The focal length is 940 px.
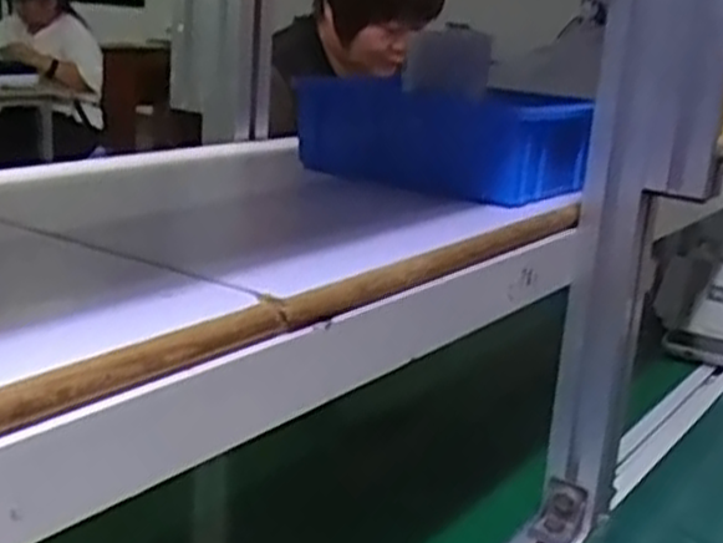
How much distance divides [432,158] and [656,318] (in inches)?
23.26

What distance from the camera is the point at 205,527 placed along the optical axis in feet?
2.913

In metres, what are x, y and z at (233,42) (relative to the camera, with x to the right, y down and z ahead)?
(-0.103, -0.184, 0.766)

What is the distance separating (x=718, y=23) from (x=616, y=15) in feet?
0.229

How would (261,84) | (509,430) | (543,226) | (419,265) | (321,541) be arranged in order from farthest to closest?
(321,541), (509,430), (261,84), (543,226), (419,265)

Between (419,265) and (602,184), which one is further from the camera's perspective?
(602,184)

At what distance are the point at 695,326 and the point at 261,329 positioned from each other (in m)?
0.825

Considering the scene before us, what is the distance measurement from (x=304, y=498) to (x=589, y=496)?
0.458 m

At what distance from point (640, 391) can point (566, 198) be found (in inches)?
17.03

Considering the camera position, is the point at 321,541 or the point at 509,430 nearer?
the point at 509,430

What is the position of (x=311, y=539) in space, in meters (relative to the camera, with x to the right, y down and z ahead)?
(-0.055, 0.297, 1.045)

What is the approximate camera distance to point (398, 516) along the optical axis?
0.995 meters

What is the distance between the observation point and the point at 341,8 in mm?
1392

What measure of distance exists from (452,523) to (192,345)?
2.256 ft

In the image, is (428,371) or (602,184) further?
(428,371)

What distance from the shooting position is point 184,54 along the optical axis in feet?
2.626

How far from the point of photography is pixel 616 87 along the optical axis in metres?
0.576

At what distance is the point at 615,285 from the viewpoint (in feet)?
2.008

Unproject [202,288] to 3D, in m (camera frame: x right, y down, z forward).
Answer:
(-0.065, 0.007, 0.386)

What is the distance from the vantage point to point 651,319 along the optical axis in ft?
3.615

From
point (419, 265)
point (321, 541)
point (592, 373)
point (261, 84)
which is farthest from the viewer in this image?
point (321, 541)

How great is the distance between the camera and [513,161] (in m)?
0.567

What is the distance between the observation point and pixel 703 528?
2.205ft
